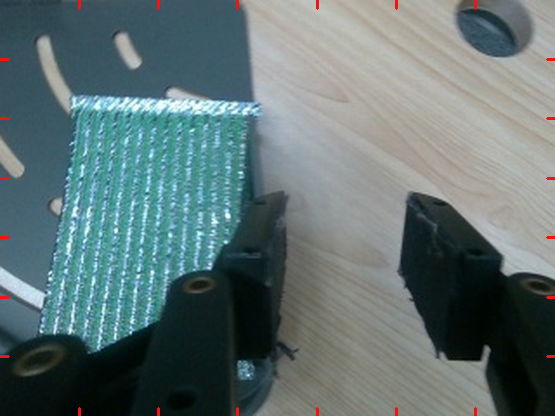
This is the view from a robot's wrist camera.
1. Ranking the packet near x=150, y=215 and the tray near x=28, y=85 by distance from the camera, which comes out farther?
tray
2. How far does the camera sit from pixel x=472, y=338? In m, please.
0.075
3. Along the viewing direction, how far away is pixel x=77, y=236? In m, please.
0.171
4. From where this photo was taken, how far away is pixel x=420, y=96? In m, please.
0.209
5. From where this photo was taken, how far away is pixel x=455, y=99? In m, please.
0.208
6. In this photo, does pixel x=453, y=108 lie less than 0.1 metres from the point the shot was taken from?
no
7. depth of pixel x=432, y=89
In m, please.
0.210
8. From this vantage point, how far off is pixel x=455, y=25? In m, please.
0.220
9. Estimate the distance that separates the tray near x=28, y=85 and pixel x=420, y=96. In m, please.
0.212
